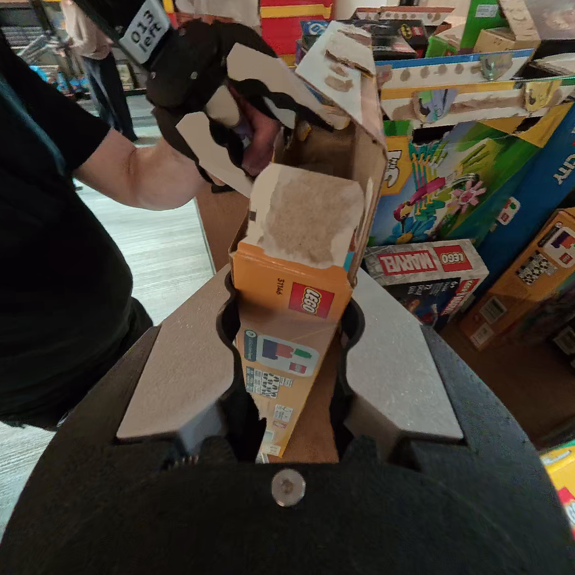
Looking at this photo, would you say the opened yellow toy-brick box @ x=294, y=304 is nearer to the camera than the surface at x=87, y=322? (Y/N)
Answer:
Y
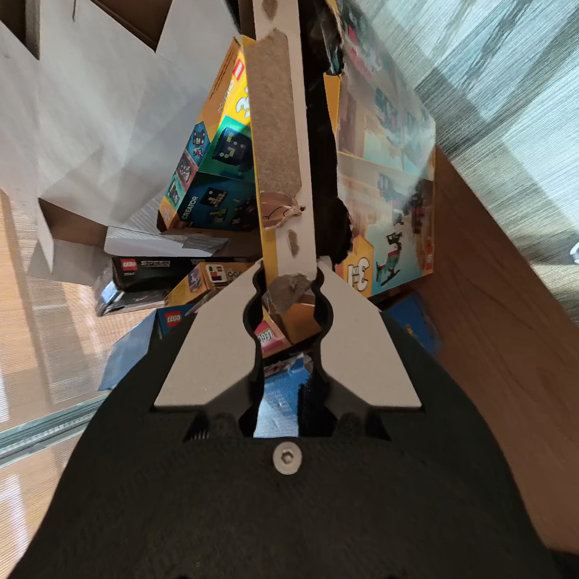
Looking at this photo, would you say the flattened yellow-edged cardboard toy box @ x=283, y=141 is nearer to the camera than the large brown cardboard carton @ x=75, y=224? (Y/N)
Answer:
Y
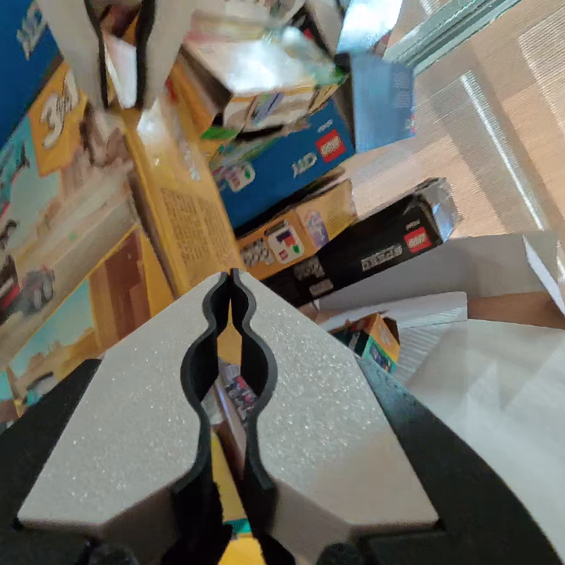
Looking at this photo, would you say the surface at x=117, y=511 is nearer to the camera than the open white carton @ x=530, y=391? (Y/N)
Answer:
Y
